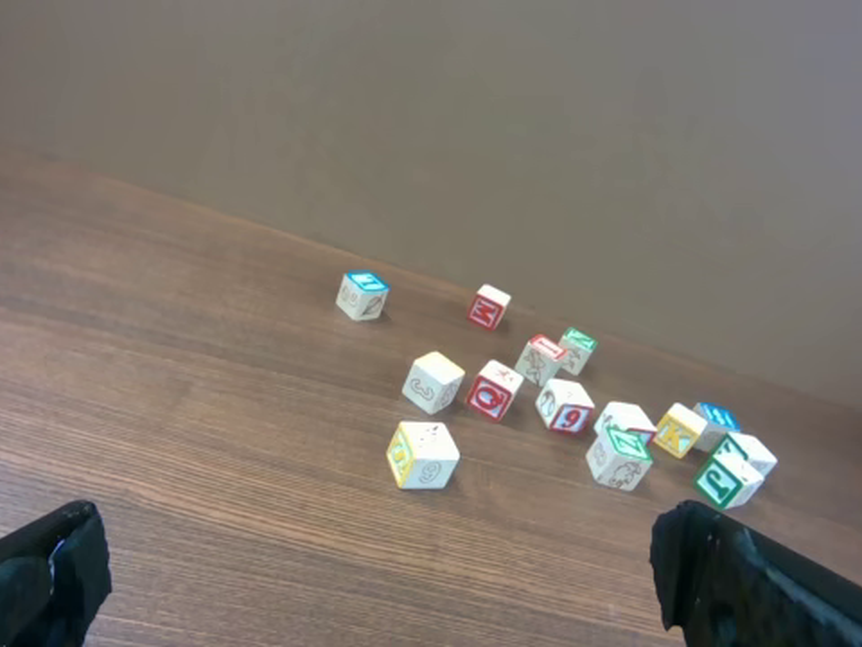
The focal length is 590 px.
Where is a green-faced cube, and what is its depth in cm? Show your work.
Position in the image: (620, 460)
Edges: (606, 485), (631, 433)
Span in pixels = √((631 − 606)² + (485 − 433)²) = 58 px
Real span ≈ 4.2 cm
Depth = focal length × real span / span in pixels = 590 × 4.2 / 58 = 42.7 cm
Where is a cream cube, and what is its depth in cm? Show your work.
Position in the image: (564, 405)
Edges: (541, 395), (586, 417)
Span in pixels = √((586 − 541)² + (417 − 395)²) = 50 px
Real span ≈ 3.8 cm
Depth = focal length × real span / span in pixels = 590 × 3.8 / 50 = 44.8 cm
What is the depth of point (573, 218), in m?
0.603
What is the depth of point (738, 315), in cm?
65.6
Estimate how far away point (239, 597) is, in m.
0.258
